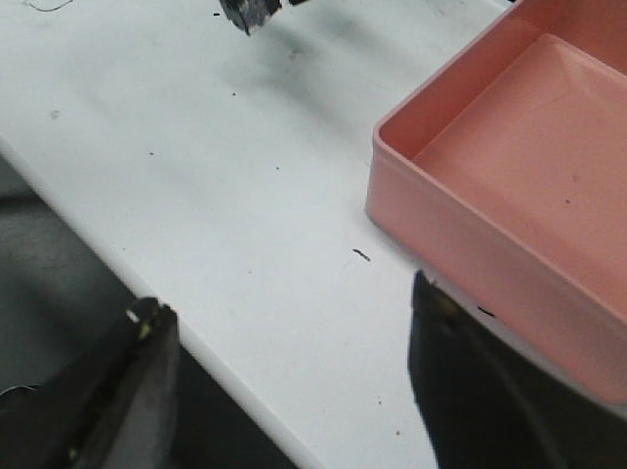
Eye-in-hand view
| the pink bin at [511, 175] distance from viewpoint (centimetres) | 47.7 |
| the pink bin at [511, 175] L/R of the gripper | right |
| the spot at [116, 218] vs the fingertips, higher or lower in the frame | higher |
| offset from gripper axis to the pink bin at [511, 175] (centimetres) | right by 18.8, down by 9.3 |
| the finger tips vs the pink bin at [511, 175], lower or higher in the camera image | lower |
